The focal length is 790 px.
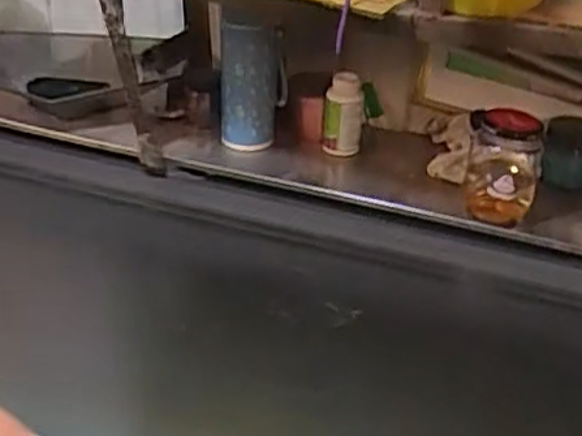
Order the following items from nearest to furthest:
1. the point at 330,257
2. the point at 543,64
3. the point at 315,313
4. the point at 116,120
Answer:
1. the point at 315,313
2. the point at 330,257
3. the point at 543,64
4. the point at 116,120

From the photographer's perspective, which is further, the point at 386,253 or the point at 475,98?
the point at 475,98

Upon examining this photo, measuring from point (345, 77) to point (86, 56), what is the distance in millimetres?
439

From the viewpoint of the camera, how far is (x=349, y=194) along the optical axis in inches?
39.94

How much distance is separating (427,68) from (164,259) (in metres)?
0.471

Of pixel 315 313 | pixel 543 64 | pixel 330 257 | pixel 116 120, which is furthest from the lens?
pixel 116 120

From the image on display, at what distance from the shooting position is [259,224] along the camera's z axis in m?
0.952

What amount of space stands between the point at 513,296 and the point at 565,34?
0.283 meters

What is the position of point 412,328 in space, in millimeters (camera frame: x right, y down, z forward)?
(124, 113, 803)

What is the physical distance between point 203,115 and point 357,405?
1.841ft

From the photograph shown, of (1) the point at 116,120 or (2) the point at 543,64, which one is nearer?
(2) the point at 543,64

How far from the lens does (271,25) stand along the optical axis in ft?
3.350

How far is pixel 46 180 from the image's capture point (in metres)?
1.029

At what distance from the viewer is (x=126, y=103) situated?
3.695 feet

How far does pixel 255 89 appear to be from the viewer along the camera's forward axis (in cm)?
105.0

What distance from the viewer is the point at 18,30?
1238mm

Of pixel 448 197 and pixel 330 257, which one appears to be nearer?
pixel 330 257

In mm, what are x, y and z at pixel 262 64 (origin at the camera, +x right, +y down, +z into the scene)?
(-38, -205, 1060)

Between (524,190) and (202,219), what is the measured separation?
15.27 inches

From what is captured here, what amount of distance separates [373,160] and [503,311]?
0.319m

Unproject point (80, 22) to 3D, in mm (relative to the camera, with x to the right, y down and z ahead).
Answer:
(-332, -308, 1264)

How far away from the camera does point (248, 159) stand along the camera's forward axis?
106.6 cm

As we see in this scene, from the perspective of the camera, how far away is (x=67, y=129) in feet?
3.598
